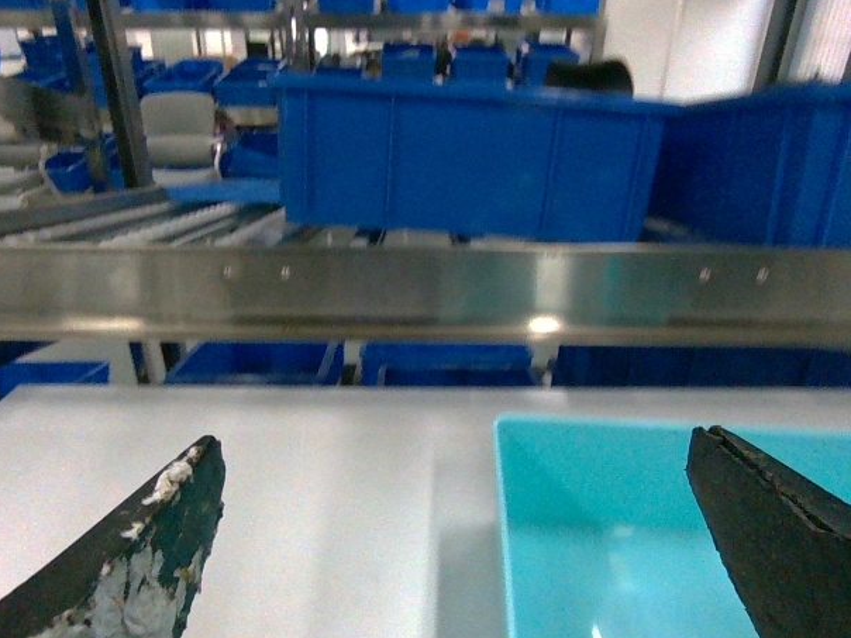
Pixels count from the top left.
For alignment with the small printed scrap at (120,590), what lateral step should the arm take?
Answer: Left: 4.5cm.
